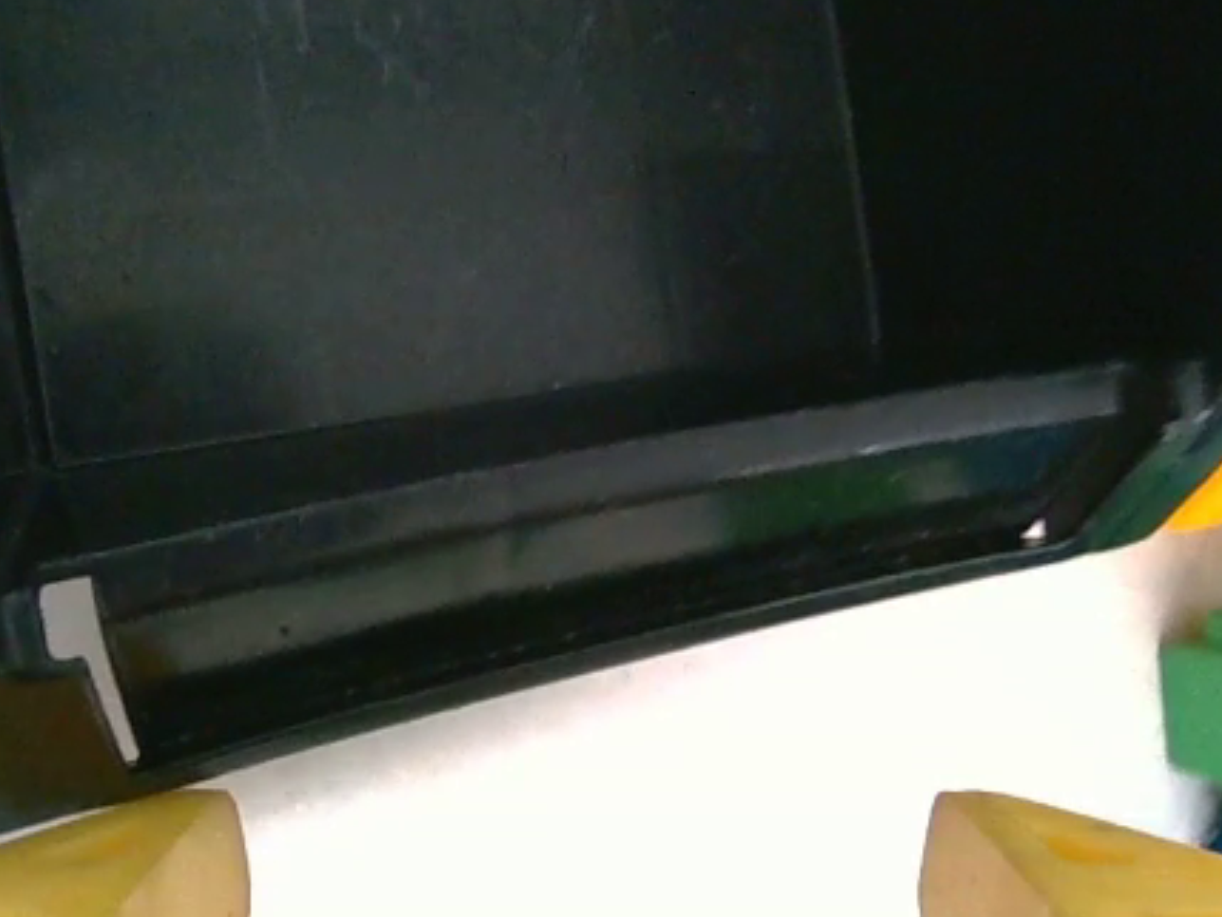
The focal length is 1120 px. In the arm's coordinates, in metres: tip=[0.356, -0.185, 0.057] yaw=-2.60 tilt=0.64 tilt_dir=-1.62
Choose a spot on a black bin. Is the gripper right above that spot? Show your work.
Black bin: at (425, 86)
Going straight down, the gripper lands at: (457, 760)
Gap right in the image ≈ -0.006 m
Gap up in the image ≈ 0.076 m
Image right, in the arm's axes = (cos(yaw), sin(yaw)) = (cos(-2.60), sin(-2.60)) = (-0.857, -0.516)
Image up, in the arm's axes = (-sin(yaw), cos(yaw)) = (0.516, -0.857)
Move = gap right × image right + gap up × image up = -0.006 × (-0.857, -0.516) + 0.076 × (0.516, -0.857) = (0.044, -0.062) m
Target = tip + move = (0.356, -0.185) + (0.044, -0.062) = (0.400, -0.247) m
Length of the move = √(0.044² + (-0.062)²) = 0.076 m
Lined up (within 0.02 m)? 0.076 ≥ 0.02, so no
